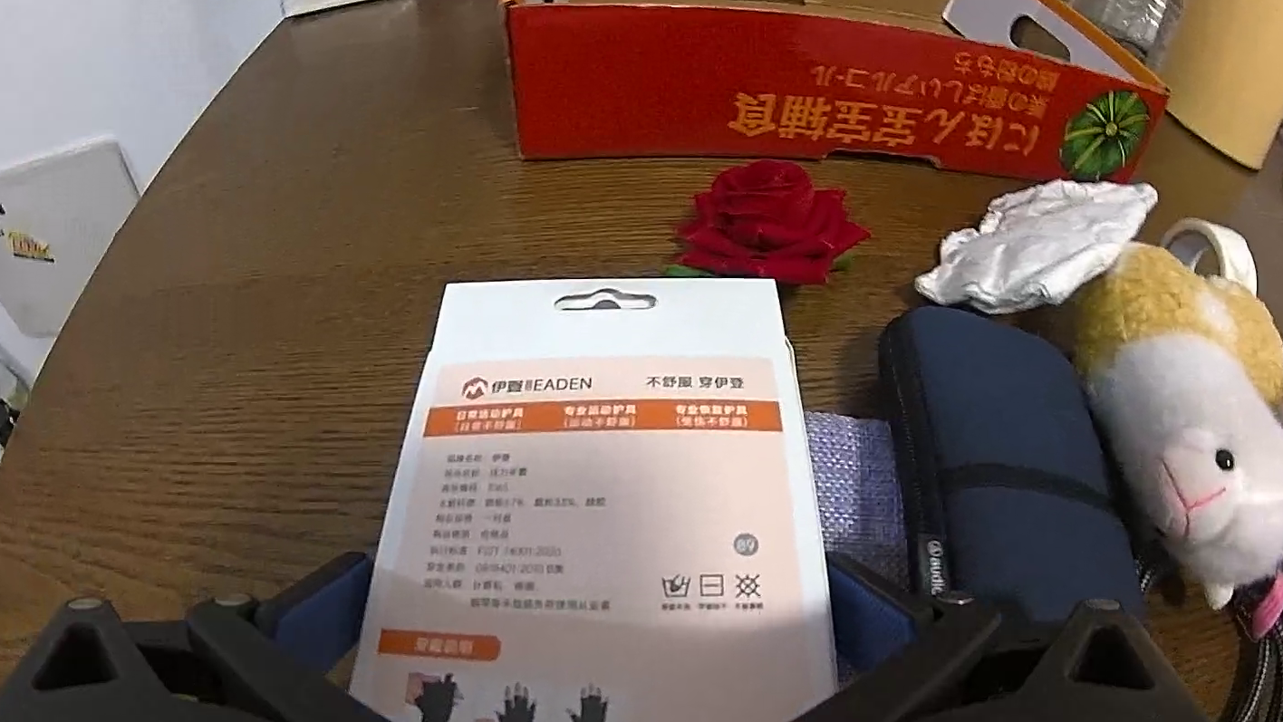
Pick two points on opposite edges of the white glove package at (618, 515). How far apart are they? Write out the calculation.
Actual size ≈ 9.1 cm
Edge pixels: (386, 512), (817, 518)
Size in the image = √((817 - 386)² + (518 - 512)²) = 431 px
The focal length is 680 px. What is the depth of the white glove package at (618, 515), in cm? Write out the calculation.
Depth = focal length × actual size / size in the image = 680 × 9.1 / 431 = 14.4 cm
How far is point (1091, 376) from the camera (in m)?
0.165
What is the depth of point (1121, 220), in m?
0.172
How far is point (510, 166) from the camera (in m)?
0.265
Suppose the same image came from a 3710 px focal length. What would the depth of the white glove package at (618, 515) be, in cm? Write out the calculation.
Depth = focal length × actual size / size in the image = 3710 × 9.1 / 431 = 78.3 cm
